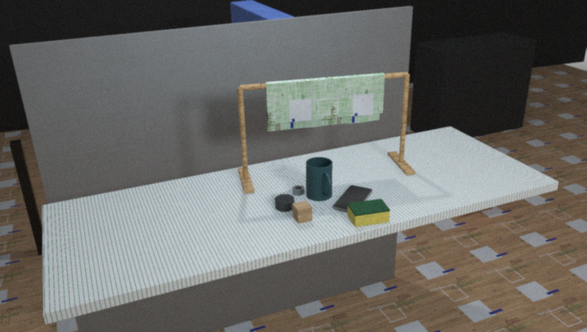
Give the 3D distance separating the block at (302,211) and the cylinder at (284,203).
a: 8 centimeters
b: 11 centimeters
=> a
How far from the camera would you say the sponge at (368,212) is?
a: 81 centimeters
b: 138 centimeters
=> b
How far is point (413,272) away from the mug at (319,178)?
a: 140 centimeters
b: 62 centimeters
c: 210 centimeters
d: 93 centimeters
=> a
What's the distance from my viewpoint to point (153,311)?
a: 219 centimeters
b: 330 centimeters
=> a
